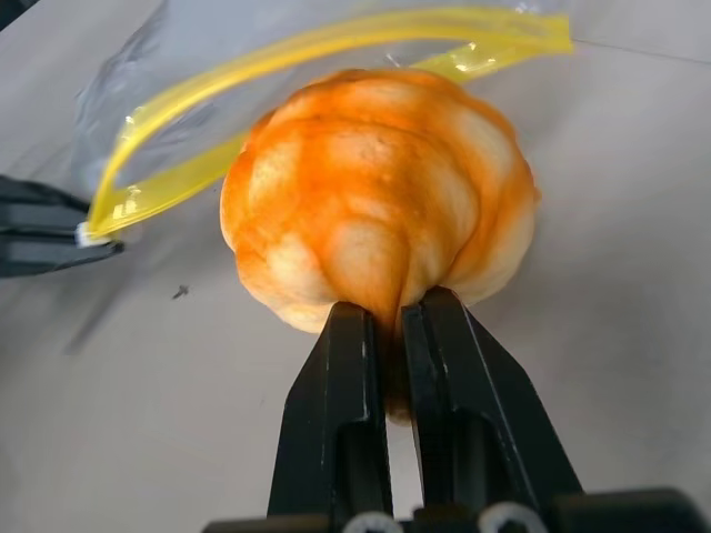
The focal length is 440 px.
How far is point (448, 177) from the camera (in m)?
0.082
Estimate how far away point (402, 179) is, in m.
0.077
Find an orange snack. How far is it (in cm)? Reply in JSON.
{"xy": [383, 188], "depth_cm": 7.7}
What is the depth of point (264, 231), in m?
0.086
